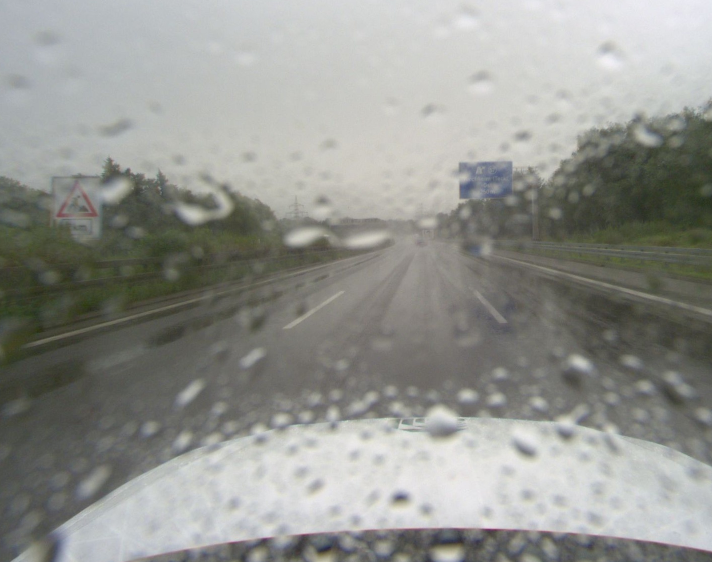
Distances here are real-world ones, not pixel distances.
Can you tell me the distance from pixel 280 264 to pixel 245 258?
9.81ft

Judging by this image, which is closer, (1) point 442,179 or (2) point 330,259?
(2) point 330,259

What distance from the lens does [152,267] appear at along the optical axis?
1492 centimetres

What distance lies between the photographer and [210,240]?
18565 millimetres

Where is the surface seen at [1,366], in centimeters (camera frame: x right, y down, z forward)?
(-599, 139, 942)

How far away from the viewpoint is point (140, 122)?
43.1 ft

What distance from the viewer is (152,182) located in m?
12.6

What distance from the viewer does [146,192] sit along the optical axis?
1352 centimetres

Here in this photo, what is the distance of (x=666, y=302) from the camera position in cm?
991

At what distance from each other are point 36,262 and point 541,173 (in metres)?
44.4

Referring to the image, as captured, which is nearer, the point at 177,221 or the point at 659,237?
the point at 177,221

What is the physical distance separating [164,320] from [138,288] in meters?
1.05

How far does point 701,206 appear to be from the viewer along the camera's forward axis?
31.5 meters

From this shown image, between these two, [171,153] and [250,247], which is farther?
[250,247]

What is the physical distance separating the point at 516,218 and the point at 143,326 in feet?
134

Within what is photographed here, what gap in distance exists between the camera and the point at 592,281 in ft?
47.8

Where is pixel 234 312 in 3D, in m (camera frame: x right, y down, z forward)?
(-4.89, 1.19, 21.39)

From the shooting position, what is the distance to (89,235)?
13.2m

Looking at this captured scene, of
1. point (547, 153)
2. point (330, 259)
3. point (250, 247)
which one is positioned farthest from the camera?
point (547, 153)

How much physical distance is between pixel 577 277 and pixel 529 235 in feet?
108

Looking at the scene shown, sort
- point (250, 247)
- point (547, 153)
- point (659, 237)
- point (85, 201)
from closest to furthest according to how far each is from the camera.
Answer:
point (85, 201) → point (250, 247) → point (659, 237) → point (547, 153)

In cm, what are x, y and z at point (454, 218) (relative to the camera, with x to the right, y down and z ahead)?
(1034, -642, 4882)

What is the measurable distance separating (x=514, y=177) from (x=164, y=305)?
41.0 metres
